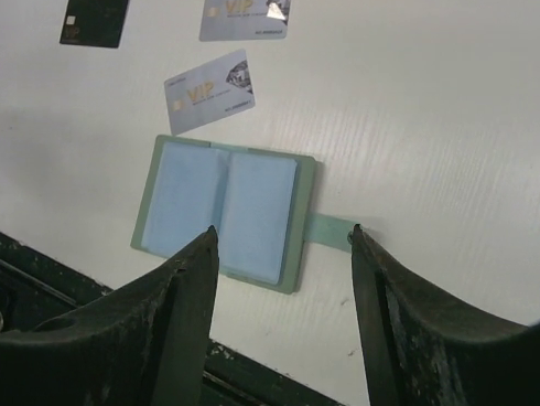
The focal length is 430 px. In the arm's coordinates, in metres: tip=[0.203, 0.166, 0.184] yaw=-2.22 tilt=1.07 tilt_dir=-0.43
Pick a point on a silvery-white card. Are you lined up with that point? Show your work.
Silvery-white card: pixel (244, 8)
Going straight down, the gripper lands at: (383, 248)
Gap right in the image ~ -0.110 m
Gap up in the image ~ 0.206 m
Image right, in the arm's axes = (cos(yaw), sin(yaw)) = (cos(-2.22), sin(-2.22)) = (-0.605, -0.797)
Image up, in the arm's axes = (-sin(yaw), cos(yaw)) = (0.797, -0.605)
Move = gap right * image right + gap up * image up = -0.110 * (-0.605, -0.797) + 0.206 * (0.797, -0.605) = (0.231, -0.037) m
Target = tip + move = (0.203, 0.166) + (0.231, -0.037) = (0.434, 0.129) m
Length of the move = sqrt(0.231**2 + (-0.037)**2) = 0.234 m
Lined up (within 0.02 m)? 0.234 >= 0.02, so no
